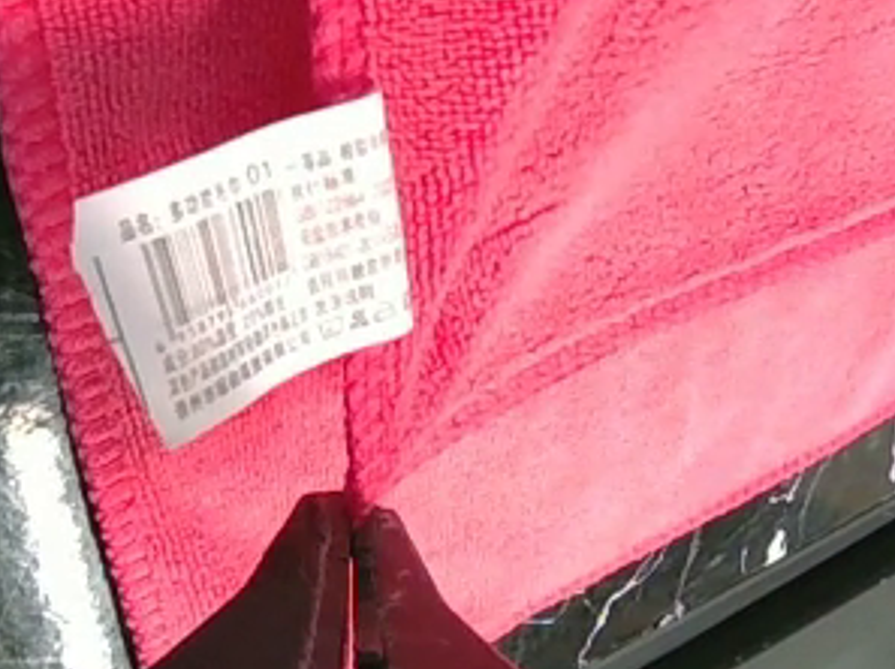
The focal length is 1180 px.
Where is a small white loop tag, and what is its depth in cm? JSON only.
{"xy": [239, 266], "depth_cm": 12.7}
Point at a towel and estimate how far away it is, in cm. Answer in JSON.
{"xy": [818, 10], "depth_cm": 17.1}
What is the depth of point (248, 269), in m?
0.13
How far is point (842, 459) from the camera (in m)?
0.28
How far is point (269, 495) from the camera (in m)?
0.17
